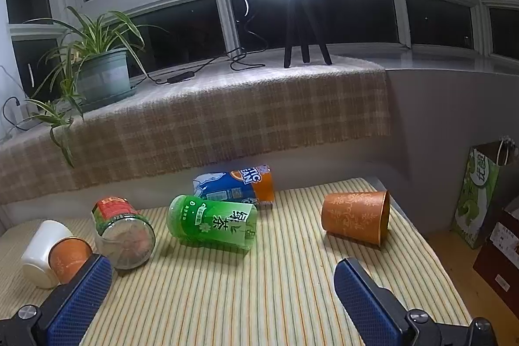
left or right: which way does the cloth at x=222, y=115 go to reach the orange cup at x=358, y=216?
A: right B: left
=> A
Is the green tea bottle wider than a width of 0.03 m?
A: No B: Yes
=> B
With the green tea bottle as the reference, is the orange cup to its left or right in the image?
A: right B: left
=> A
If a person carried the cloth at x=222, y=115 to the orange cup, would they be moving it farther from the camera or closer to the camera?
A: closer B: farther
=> A
